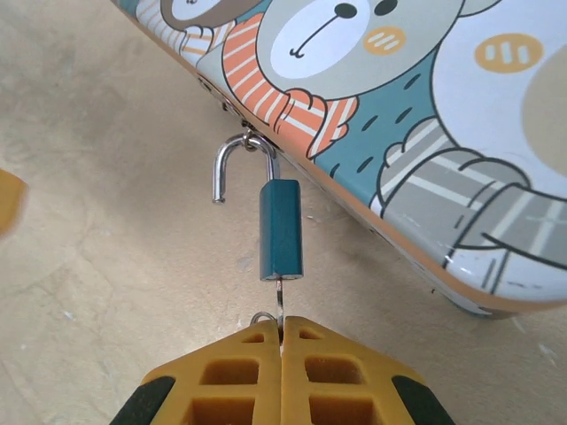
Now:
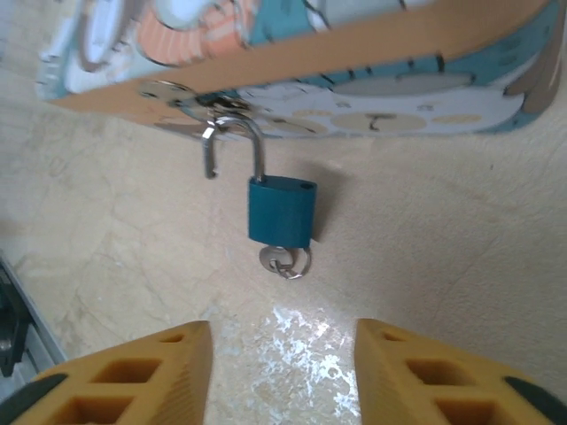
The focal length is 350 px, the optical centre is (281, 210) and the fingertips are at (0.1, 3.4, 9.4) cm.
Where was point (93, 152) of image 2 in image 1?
[76, 160]
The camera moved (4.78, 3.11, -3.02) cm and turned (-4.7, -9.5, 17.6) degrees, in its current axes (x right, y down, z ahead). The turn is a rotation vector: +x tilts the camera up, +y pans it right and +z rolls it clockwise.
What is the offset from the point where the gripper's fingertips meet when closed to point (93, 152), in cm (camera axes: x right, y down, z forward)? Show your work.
In image 1: (76, 160)
Lens distortion: small
With the camera's turn undone = (76, 160) rotated by (4.7, 9.5, -17.6) degrees = (137, 188)
Shift in x = 137 - 93 = 44 px
Pixels from centre = 137 - 281 = -144 px
Depth = (focal length * move right - pixels from centre * move ahead) / shift = (350 * 4.78 - (-144) * (-3.02)) / 44 = (1673 - 434.88) / 44 = 1238.12 / 44 = 28.1 cm
Right of the camera: about -15.2 cm
Down from the camera: about -4.7 cm
Offset = (right, down, depth) - fingertips = (-15.2, -4.7, 28.1) - (0.1, 3.4, 9.4) = (-15.3, -8.1, 18.7) cm
Between the fingers? no
